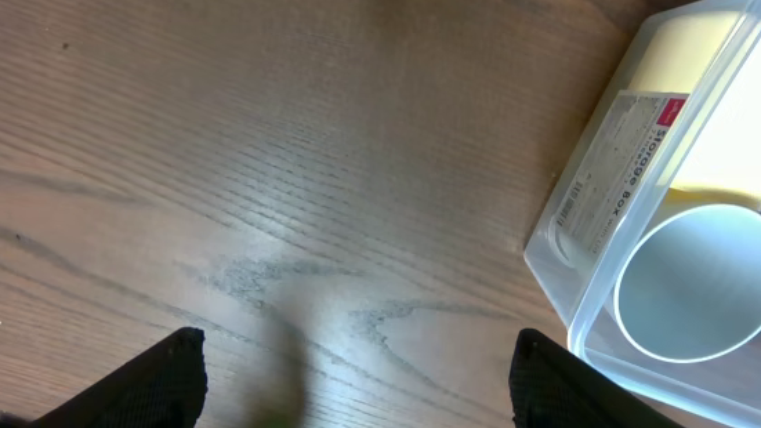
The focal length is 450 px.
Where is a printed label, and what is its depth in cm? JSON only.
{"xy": [644, 112], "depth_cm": 20.8}
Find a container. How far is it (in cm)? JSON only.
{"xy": [566, 268], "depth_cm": 22.3}
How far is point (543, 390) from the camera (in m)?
0.08
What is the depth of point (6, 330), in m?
0.31
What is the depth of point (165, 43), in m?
0.26
